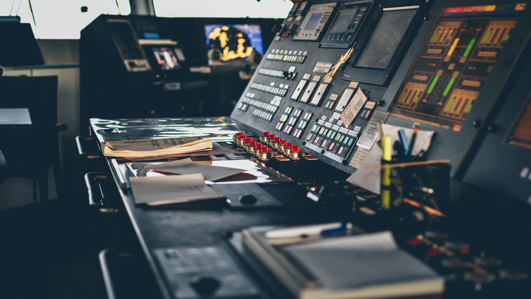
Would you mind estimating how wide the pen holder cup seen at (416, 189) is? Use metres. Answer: 0.116 metres
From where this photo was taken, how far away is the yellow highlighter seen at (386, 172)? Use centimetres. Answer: 114.5 centimetres
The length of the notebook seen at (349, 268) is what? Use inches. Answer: 10.7 inches
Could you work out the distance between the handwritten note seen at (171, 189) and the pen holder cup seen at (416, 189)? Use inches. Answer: 17.9 inches
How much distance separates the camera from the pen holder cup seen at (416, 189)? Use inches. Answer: 45.0 inches
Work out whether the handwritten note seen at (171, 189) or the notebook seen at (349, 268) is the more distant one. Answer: the handwritten note
